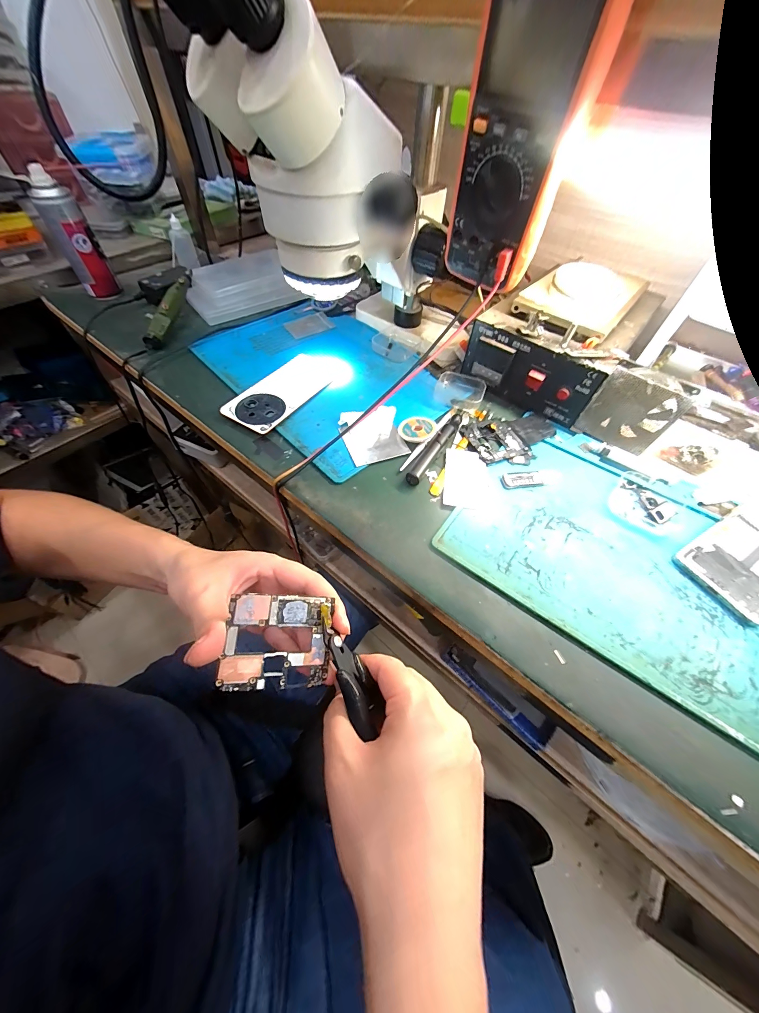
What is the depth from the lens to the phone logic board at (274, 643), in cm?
20.3
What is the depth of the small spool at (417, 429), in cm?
38.5
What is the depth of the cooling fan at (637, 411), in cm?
36.1
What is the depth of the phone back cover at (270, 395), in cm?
42.2
